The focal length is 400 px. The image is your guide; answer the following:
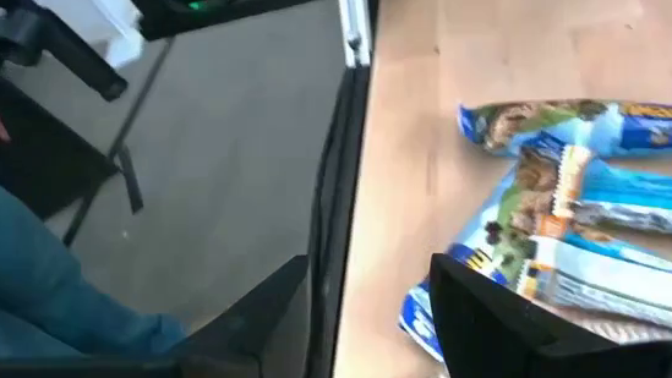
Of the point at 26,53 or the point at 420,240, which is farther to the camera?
the point at 26,53

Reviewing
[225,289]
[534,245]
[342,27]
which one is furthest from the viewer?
[225,289]

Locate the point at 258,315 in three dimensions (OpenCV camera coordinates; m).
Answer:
(-0.014, 0.022, 0.069)

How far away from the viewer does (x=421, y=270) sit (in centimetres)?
21.9

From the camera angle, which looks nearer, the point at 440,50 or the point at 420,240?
the point at 420,240

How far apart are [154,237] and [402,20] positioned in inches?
44.17

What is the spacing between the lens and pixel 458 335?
8.2cm

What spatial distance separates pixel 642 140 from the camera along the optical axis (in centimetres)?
19.9

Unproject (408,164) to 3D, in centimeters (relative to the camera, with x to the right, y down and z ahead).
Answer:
(4.7, -1.6, 26.3)

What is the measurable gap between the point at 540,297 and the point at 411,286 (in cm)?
6.2

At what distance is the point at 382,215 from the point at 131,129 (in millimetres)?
1635

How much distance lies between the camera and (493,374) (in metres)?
0.069

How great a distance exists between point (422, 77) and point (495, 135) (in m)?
0.096

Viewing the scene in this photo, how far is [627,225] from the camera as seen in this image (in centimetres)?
18.6

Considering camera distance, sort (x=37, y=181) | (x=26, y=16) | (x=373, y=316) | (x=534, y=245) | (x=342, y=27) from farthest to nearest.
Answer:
(x=37, y=181)
(x=342, y=27)
(x=26, y=16)
(x=373, y=316)
(x=534, y=245)

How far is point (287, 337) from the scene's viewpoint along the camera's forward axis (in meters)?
0.072

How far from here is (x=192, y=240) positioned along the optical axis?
1.177 m

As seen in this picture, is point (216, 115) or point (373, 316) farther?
point (216, 115)

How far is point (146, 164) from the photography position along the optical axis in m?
1.446

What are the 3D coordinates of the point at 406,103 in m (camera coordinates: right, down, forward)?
(0.052, -0.062, 0.294)

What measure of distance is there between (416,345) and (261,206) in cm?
101.0

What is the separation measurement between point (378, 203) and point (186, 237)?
3.485 feet

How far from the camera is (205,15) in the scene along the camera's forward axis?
45.9 cm
